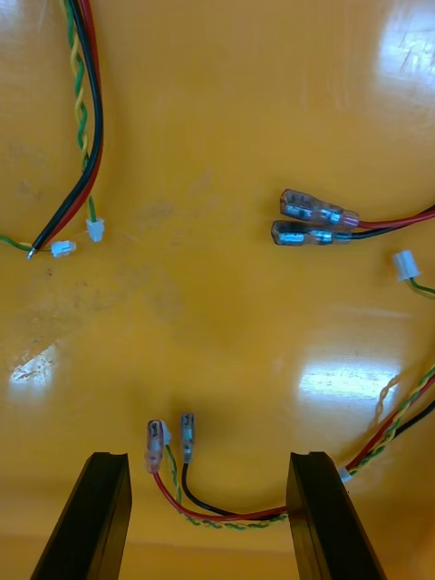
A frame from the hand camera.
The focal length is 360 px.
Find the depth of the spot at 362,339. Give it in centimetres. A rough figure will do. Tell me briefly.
Roughly 12 cm from the viewpoint.
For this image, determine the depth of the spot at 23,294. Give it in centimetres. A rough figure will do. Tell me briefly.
Estimated at 11 cm.
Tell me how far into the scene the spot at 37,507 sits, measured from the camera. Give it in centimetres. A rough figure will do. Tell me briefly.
Estimated at 15 cm.
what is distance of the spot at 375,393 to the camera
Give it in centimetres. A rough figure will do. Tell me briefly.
13 cm.
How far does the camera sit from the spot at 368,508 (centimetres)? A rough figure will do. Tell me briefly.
16 cm.
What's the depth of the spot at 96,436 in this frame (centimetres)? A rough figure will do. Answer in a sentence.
It's 13 cm away.
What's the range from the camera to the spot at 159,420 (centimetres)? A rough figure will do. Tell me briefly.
About 13 cm.
